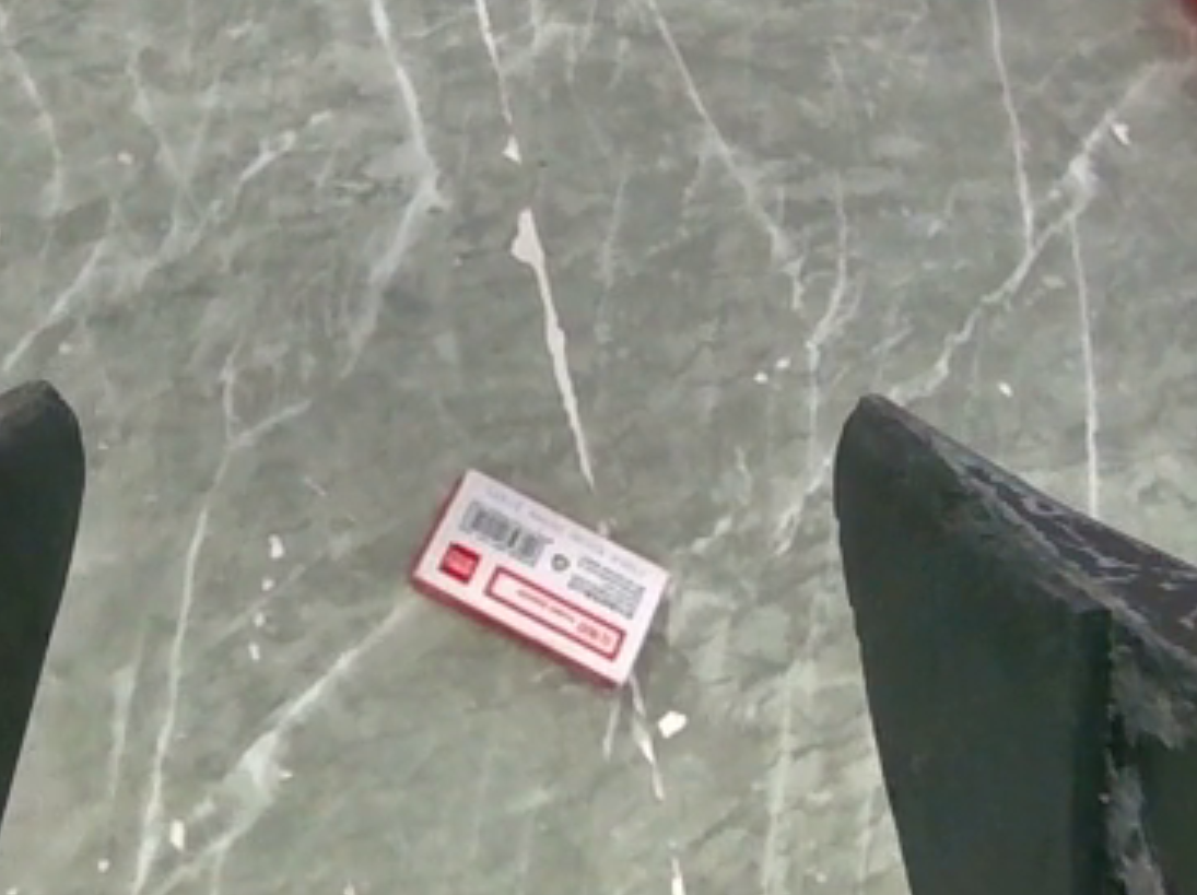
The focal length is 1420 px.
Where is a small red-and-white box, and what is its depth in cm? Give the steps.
Location: (519, 565)
Edge pixels: (438, 525), (646, 629)
Size in the image = √((646 - 438)² + (629 - 525)²) = 233 px
Actual size ≈ 6.9 cm
Distance from the camera = focal length × actual size / size in the image = 1420 × 6.9 / 233 = 42.1 cm
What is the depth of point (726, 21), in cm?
55.8
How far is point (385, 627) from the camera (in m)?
0.42
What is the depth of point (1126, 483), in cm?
49.9
